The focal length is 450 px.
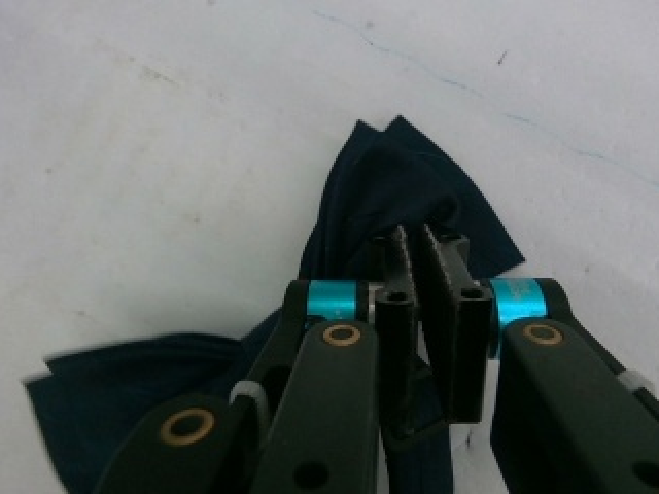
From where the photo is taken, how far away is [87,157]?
5.41 inches

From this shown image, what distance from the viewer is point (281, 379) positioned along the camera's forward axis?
7.1cm

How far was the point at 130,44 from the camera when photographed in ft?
0.462

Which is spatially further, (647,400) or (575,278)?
(575,278)

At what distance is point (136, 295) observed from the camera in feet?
0.419

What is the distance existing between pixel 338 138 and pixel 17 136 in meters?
0.099

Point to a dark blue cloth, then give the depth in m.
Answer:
(394, 180), 0.097 m

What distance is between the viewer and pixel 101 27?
0.144 m

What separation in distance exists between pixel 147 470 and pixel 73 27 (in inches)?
5.79

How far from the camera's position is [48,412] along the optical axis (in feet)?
0.364

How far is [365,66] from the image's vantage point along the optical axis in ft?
0.409

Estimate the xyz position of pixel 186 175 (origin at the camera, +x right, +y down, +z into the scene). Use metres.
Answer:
(-0.040, -0.020, 0.130)

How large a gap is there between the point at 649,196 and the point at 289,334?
9.5 cm

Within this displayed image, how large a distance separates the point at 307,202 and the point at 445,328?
0.188ft

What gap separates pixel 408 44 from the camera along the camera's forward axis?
12.3cm

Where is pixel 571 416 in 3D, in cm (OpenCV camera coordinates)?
(2.8, 2.0, 5.0)

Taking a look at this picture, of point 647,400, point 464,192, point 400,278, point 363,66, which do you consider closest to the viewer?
point 647,400

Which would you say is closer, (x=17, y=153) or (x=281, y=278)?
(x=281, y=278)
